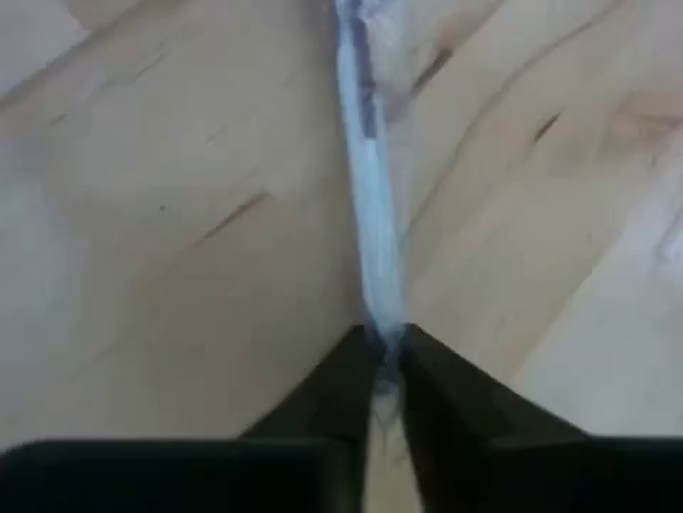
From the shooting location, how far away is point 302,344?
0.356 ft

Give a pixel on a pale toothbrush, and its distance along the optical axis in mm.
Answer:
[367, 200], 106 mm

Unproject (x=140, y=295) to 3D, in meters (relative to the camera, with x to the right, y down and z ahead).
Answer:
(-0.042, 0.008, 0.095)

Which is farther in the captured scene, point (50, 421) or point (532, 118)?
point (532, 118)

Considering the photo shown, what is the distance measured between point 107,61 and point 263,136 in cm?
3.4

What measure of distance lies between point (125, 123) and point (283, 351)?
59mm

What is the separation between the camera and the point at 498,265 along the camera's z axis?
0.130 meters

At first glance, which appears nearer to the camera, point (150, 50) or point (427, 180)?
point (150, 50)

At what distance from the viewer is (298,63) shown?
106mm

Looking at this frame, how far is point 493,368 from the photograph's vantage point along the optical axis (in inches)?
5.10

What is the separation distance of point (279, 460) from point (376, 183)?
3.14 inches

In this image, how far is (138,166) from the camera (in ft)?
0.312

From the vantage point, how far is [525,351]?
0.134 metres

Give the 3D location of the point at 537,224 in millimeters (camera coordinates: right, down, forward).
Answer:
(57, -9, 135)

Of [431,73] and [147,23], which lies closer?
[147,23]

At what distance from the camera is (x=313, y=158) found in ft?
0.351

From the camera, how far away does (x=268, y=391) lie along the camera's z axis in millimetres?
105

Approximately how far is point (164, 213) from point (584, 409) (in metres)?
0.135
